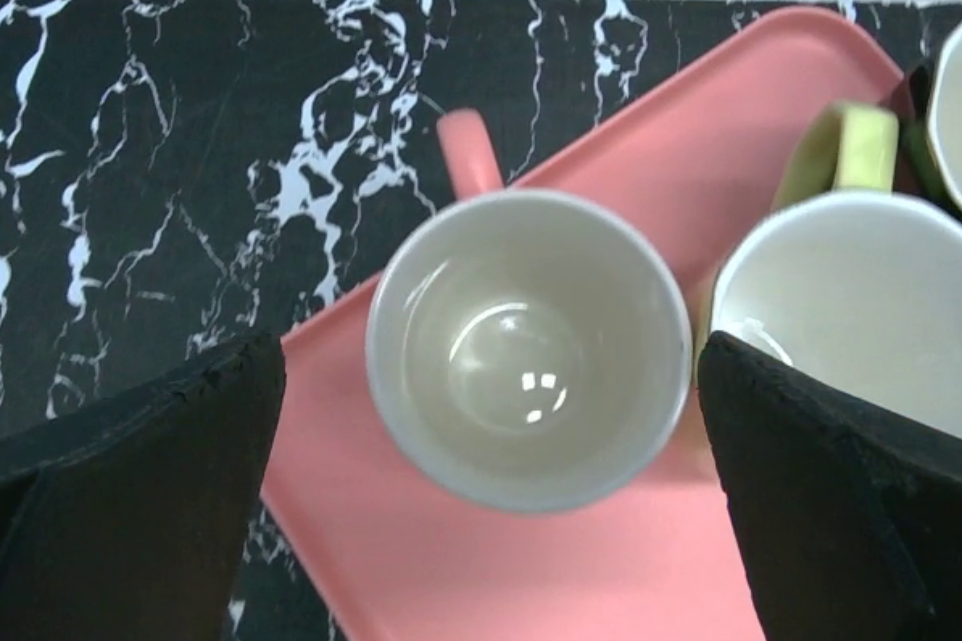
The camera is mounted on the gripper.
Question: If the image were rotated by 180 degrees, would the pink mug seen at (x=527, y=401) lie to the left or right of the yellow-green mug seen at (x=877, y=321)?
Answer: right

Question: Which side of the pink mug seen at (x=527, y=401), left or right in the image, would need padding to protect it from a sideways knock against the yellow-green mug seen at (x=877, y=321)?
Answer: right

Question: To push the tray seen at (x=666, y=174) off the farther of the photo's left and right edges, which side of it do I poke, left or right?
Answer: right

